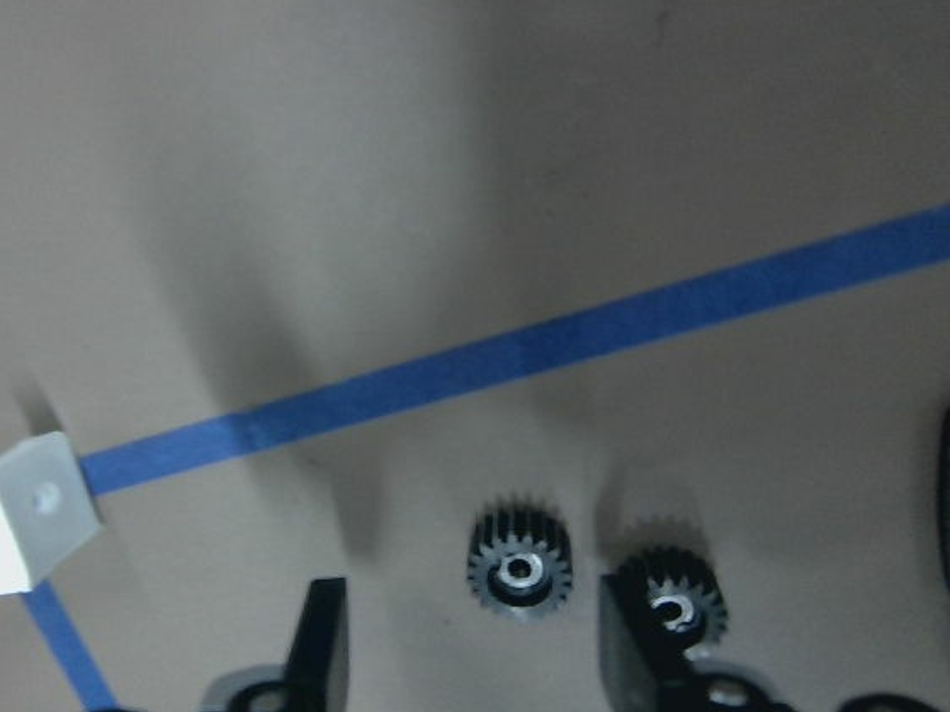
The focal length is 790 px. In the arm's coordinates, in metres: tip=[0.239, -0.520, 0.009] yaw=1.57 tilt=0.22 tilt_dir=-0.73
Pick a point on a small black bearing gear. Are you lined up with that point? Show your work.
Small black bearing gear: at (517, 571)
Where the gripper would land: (473, 603)
Error right in the image ≈ 0.009 m
Error up in the image ≈ 0.007 m
Image right, in the arm's axes = (cos(yaw), sin(yaw)) = (cos(1.57), sin(1.57)) = (0.001, 1.000)
Image up, in the arm's axes = (-sin(yaw), cos(yaw)) = (-1.000, 0.001)
Move = error right · image right + error up · image up = 0.009 · (0.001, 1.000) + 0.007 · (-1.000, 0.001) = (-0.007, 0.009) m
Target = tip + move = (0.239, -0.520) + (-0.007, 0.009) = (0.232, -0.511) m
Distance to move = √((-0.007)² + 0.009²) = 0.011 m
Lined up (within 0.02 m)? 0.011 < 0.02, so yes
